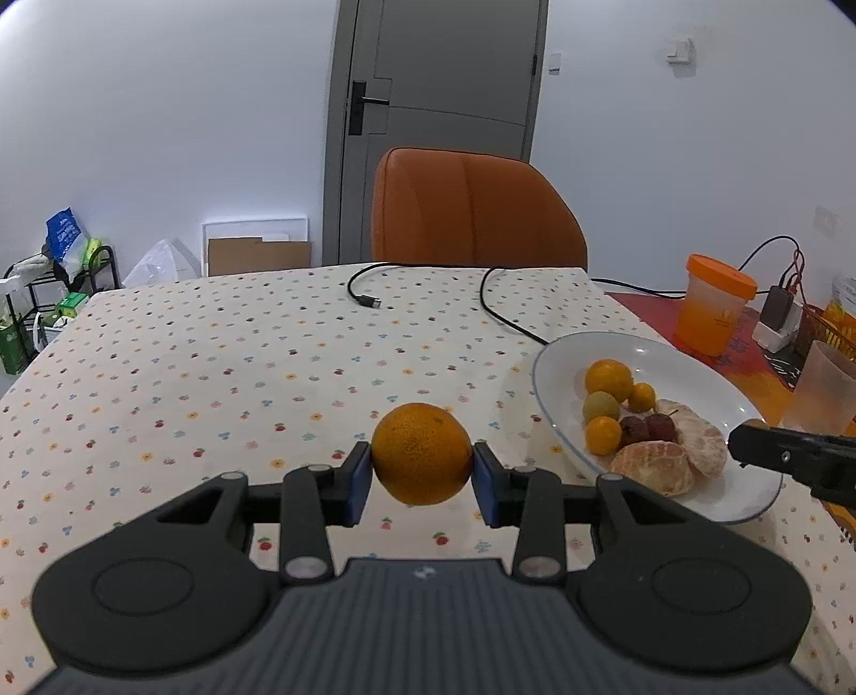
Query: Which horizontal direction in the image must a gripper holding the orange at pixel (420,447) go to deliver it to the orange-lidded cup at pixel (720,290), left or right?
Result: Right.
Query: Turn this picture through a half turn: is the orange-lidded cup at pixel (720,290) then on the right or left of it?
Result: Left.
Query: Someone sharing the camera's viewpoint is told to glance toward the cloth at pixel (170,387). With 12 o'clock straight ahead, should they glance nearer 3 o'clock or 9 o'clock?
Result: 9 o'clock.
